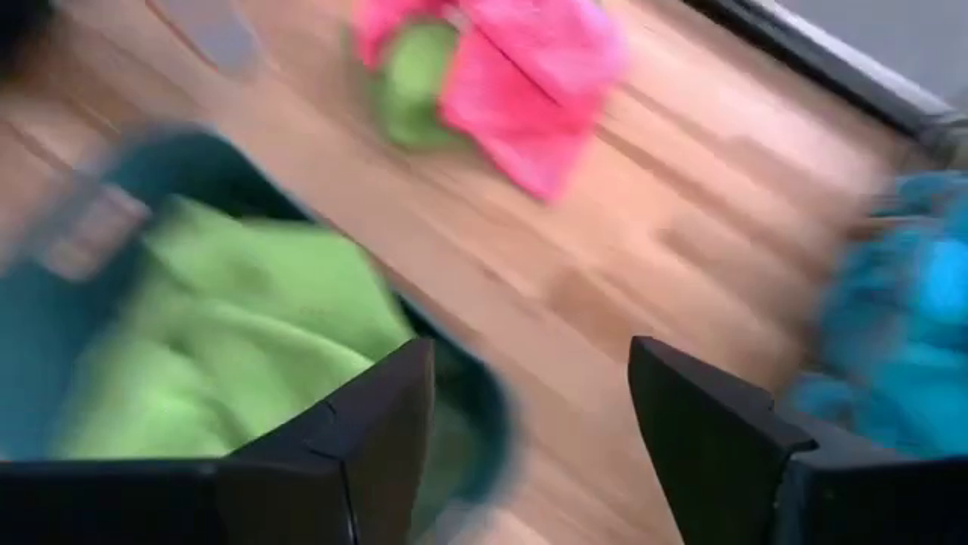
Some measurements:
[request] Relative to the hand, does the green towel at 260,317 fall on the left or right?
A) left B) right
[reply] A) left
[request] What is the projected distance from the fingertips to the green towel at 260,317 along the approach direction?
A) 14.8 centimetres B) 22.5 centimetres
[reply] A) 14.8 centimetres
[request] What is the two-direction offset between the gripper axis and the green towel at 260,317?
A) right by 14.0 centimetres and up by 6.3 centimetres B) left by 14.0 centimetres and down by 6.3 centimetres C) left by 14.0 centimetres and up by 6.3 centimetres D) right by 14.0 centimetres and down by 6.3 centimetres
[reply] B) left by 14.0 centimetres and down by 6.3 centimetres
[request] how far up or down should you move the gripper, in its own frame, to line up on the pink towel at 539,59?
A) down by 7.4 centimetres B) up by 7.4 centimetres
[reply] B) up by 7.4 centimetres
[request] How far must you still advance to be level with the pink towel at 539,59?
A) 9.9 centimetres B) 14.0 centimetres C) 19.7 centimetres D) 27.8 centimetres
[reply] D) 27.8 centimetres
